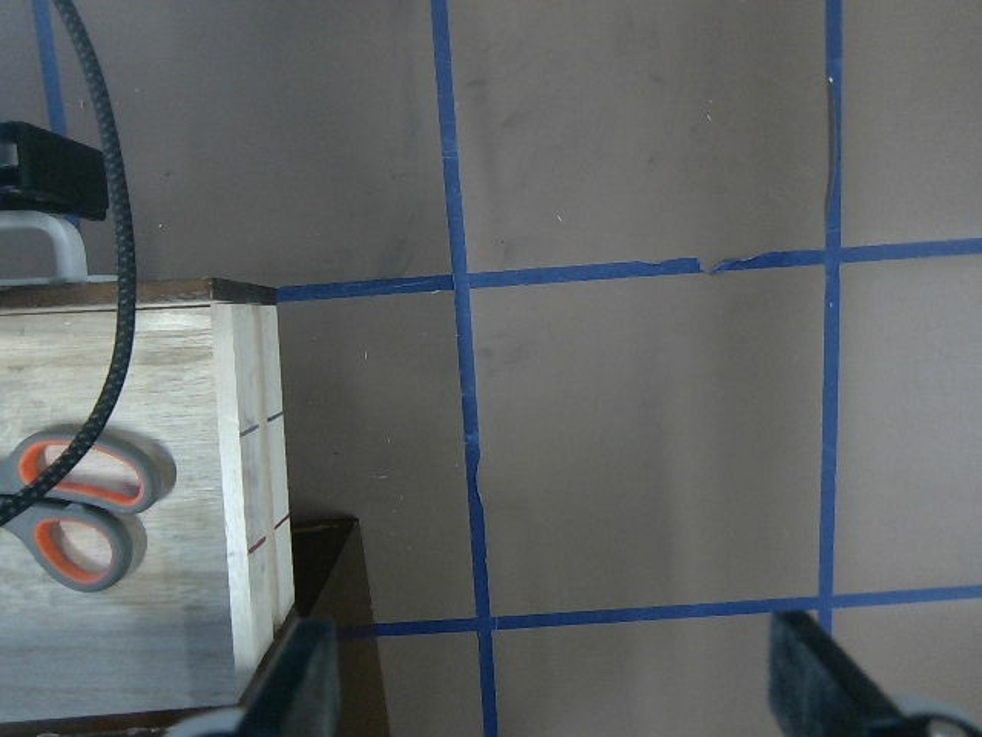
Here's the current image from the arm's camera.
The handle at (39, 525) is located 0.302 m from the end effector's fingertips.
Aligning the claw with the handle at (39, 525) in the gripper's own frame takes 0.237 m to the left and 0.038 m down.
